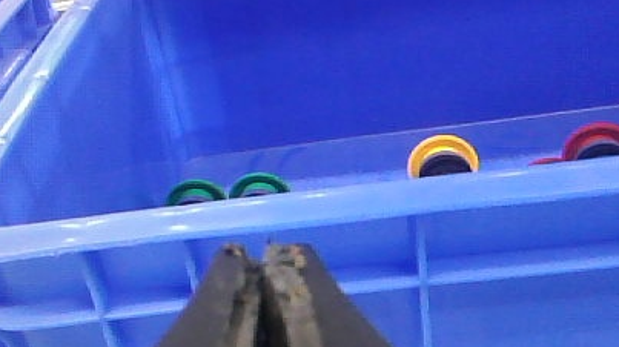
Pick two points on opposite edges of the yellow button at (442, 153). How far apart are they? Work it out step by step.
Physical size ≈ 3.6 cm
Edge pixels: (409, 158), (475, 150)
Apparent size = √((475 − 409)² + (158 − 150)²) = 66 px
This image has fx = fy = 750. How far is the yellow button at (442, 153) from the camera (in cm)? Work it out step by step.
Distance from the camera = focal length × physical size ÷ apparent size = 750 × 3.6 ÷ 66 = 40.9 cm
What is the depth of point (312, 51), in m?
0.509
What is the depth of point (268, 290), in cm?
10.9
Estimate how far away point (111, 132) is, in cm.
38.5
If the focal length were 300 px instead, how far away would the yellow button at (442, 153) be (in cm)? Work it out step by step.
Distance from the camera = focal length × physical size ÷ apparent size = 300 × 3.6 ÷ 66 = 16.4 cm
